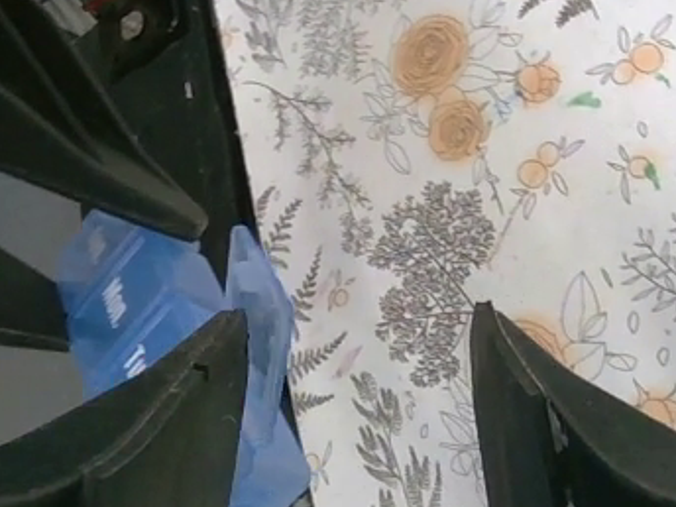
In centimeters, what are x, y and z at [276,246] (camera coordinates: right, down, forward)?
(-3.0, -0.4, 37.8)

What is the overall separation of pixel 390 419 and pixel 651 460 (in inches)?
9.81

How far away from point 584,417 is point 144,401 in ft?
0.176

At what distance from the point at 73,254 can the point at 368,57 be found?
7.38 inches

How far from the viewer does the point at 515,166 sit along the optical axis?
12.18 inches

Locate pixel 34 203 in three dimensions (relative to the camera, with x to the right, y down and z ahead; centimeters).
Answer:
(-19.9, -3.3, 51.2)

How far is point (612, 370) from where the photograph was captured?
0.890ft

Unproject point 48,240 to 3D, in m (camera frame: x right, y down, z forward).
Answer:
(-0.183, -0.008, 0.494)

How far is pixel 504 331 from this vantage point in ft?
0.422

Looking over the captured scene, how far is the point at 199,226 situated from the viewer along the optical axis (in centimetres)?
21.4

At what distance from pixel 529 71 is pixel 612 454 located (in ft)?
0.850

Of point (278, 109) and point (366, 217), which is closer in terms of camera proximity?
point (366, 217)

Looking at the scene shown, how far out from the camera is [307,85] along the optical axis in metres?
0.387

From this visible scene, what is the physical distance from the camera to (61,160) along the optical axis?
182 millimetres

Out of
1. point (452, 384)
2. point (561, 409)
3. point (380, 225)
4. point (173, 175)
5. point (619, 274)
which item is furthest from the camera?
point (173, 175)

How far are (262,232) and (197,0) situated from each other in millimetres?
166

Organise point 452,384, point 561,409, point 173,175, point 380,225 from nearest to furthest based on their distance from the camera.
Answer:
point 561,409
point 452,384
point 380,225
point 173,175

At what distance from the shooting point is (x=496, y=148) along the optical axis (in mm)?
316

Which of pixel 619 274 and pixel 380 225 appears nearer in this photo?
pixel 619 274

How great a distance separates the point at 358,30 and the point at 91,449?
0.321 metres

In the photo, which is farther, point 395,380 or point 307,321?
point 307,321

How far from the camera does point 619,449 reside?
0.081 metres

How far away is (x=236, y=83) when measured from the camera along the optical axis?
418 mm
